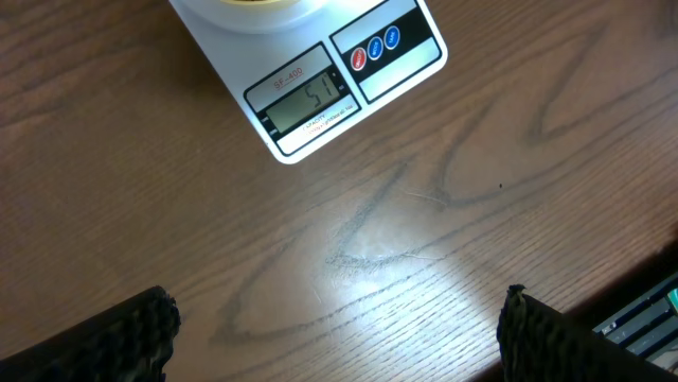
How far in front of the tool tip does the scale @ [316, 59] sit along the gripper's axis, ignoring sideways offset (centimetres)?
18.8 cm
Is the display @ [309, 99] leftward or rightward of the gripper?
Left
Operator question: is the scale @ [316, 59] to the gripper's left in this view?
Yes
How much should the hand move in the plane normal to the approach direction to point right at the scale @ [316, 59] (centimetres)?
1.8 cm to the left; 4.9 cm up
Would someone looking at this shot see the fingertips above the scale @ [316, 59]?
No
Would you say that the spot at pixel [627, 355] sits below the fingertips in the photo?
Yes
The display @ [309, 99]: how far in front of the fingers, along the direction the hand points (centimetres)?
18.2 cm
